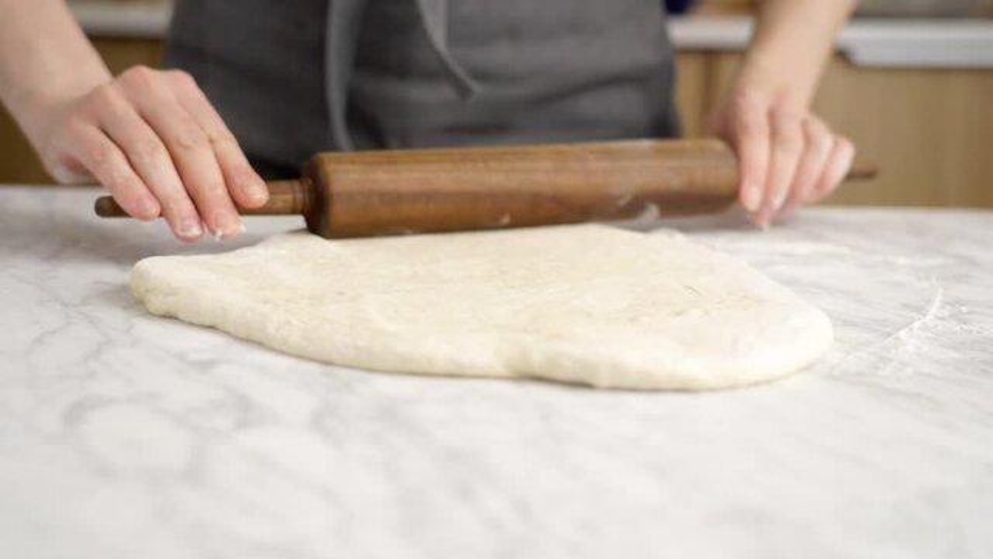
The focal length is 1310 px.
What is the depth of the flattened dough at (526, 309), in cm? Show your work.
Edges: (133, 270), (830, 323)
Actual size ≈ 39.2 cm
Apparent size = √((830 - 133)² + (323 - 270)²) = 699 px
Depth = focal length × actual size / apparent size = 1310 × 39.2 / 699 = 73.5 cm
